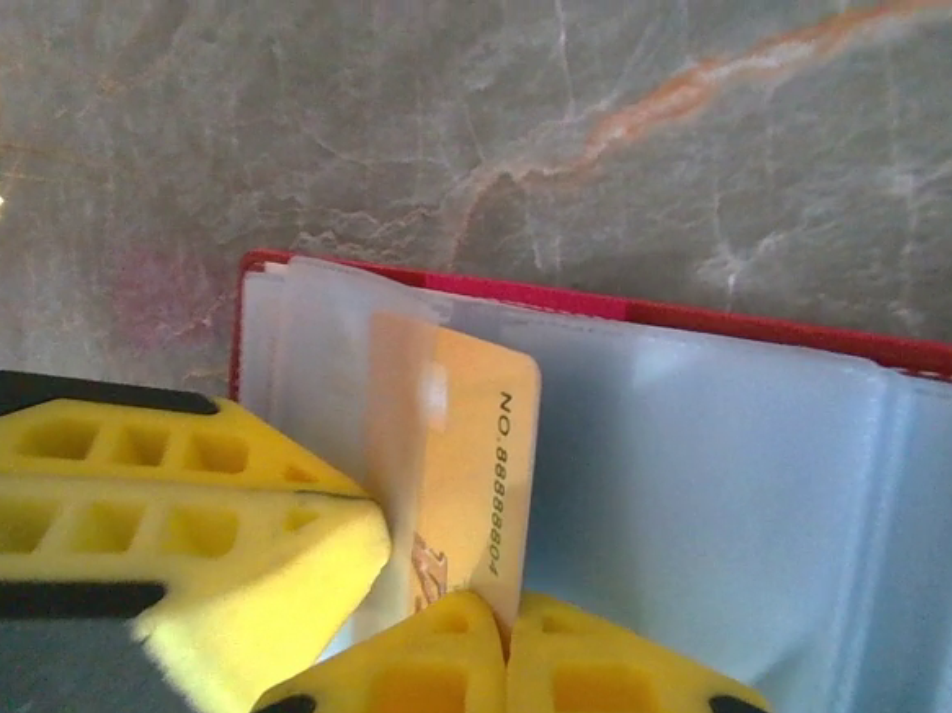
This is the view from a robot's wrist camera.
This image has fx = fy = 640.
(1) Relative to my fingertips, how far to the side is the gold-orange credit card? (in millimeters)
Solution: Left: 9 mm.
(2) What's the vertical misalignment between the gripper heading and the gold-orange credit card, seen in the wrist cam? (in millimeters)
Solution: Up: 30 mm.
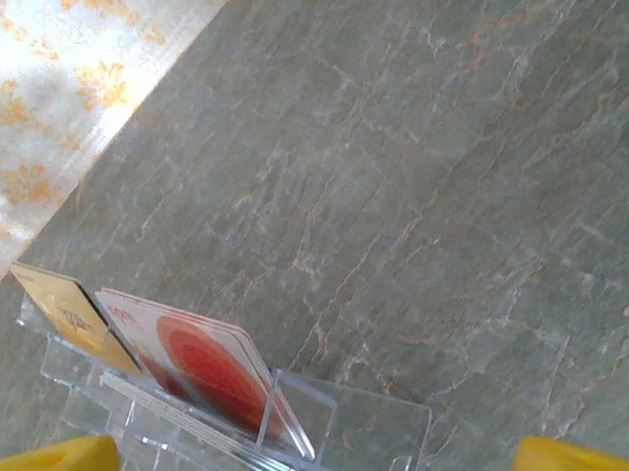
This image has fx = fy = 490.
(3) Relative to my fingertips, how far to the side is the gold card? (in millimeters)
Solution: Left: 116 mm.
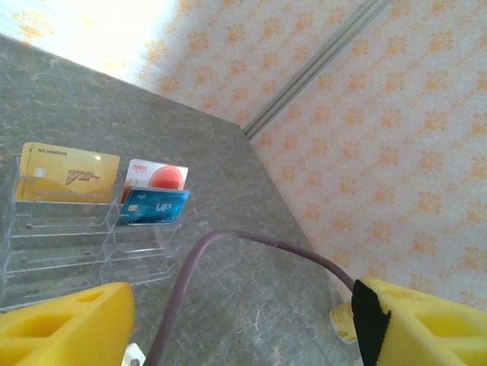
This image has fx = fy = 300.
(4) Relative to my fingertips, how far to the side is the orange VIP card at pixel (x=68, y=174)? (in millimeters)
Solution: Left: 178 mm.
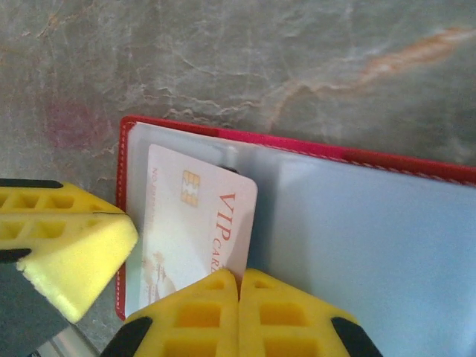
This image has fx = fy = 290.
(5) Relative to my fingertips, how far to the side is the pale VIP card? (in millimeters)
Solution: Left: 14 mm.
